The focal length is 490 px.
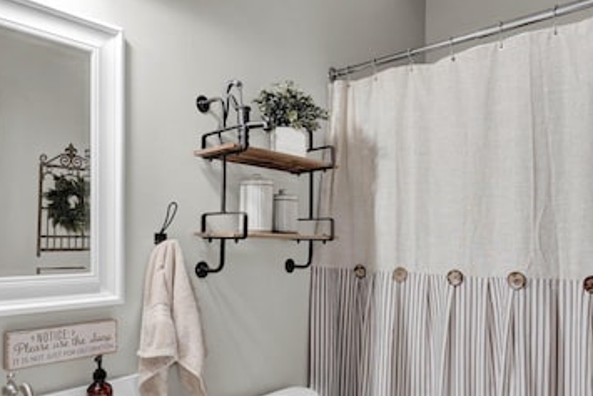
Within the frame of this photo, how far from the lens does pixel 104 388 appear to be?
3.60 feet

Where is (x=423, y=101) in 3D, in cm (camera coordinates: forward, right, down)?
(171, 42, -31)

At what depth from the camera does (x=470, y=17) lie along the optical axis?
236 centimetres

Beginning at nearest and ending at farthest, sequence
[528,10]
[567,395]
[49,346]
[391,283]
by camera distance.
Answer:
[49,346] → [567,395] → [391,283] → [528,10]

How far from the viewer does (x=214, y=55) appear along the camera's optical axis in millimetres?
1517

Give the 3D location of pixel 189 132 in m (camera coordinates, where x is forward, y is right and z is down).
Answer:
(1.43, -0.31, -0.18)

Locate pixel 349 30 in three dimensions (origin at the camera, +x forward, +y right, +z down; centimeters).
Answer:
(204, 21, -64)

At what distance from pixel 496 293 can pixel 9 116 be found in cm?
138

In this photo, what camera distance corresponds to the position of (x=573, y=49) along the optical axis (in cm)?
144

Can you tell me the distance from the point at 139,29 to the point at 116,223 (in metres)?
0.51

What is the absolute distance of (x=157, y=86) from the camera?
4.47ft

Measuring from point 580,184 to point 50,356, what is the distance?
142 centimetres

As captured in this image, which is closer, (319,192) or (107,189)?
(107,189)

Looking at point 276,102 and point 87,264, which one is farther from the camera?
point 276,102

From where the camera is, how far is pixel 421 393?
1.61 meters

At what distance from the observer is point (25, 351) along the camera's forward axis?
103 cm

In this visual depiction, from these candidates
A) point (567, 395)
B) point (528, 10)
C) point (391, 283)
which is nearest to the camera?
point (567, 395)

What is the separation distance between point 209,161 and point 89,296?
53 centimetres

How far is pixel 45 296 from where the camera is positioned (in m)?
1.09

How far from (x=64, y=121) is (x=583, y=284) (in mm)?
1405

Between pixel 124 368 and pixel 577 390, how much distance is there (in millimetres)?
1227

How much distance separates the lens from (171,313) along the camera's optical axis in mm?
1249
